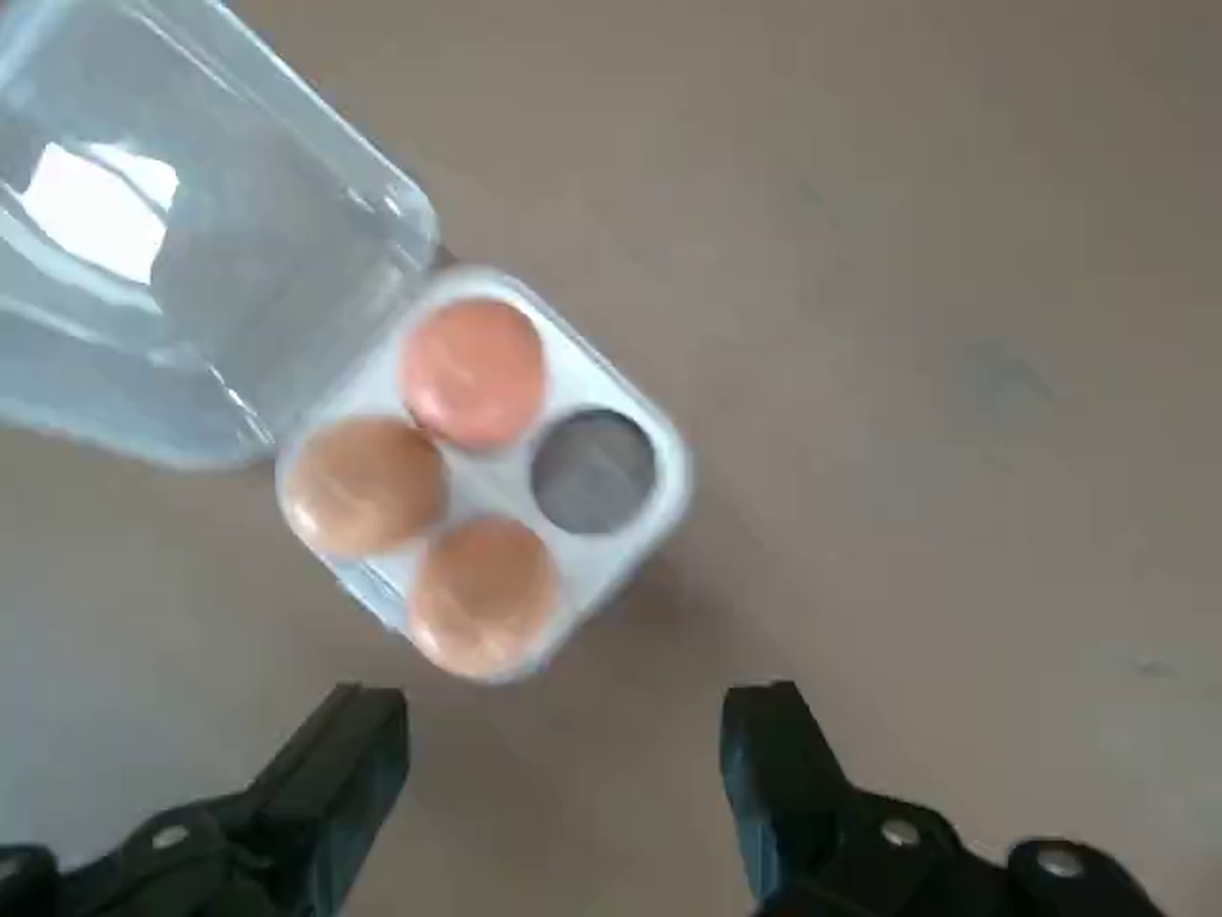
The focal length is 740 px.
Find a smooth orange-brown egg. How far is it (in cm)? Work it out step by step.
Location: (472, 373)
Edges: (400, 374), (545, 374)
Span in the image = 545 − 400 = 145 px
Physical span ≈ 4.0 cm
Distance = focal length × physical span / span in the image = 740 × 4.0 / 145 = 20.4 cm
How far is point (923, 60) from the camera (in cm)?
24.0
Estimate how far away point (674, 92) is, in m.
0.24
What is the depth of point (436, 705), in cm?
26.4
